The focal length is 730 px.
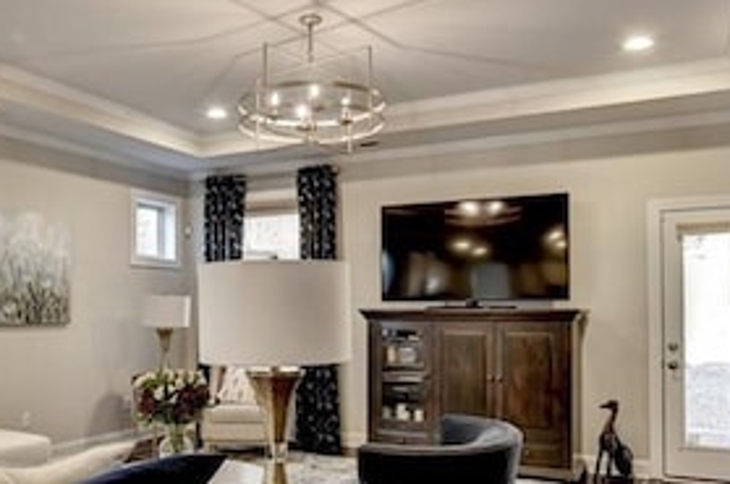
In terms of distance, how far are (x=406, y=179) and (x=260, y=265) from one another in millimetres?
4780

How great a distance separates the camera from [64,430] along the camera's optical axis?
5.76 meters

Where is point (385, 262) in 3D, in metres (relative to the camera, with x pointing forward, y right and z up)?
(6.44, 0.15, -0.20)

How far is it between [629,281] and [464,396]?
5.05 ft

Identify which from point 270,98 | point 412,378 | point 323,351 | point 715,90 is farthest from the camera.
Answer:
point 412,378

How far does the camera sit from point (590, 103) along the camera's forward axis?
5.43m

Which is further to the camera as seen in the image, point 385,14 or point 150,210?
point 150,210

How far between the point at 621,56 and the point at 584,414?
8.87 feet

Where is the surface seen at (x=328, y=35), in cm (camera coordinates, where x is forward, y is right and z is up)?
(433, -24, 118)

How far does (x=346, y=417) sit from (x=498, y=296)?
1.80m

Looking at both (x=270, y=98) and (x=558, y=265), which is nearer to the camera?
(x=270, y=98)

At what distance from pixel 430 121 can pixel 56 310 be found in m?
3.38

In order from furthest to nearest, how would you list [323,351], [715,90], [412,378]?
[412,378] > [715,90] > [323,351]

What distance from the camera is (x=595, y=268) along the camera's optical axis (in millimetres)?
5933

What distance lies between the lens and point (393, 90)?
5547mm

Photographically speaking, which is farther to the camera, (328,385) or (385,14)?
(328,385)

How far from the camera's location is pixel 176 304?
253 inches

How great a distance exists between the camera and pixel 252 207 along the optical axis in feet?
23.9

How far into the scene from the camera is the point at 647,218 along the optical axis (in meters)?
5.77

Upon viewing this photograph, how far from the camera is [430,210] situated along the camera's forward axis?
6302 mm

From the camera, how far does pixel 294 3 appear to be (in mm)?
3870

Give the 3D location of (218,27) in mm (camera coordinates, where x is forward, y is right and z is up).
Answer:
(4148, -846, 1195)

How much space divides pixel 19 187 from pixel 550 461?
4614mm
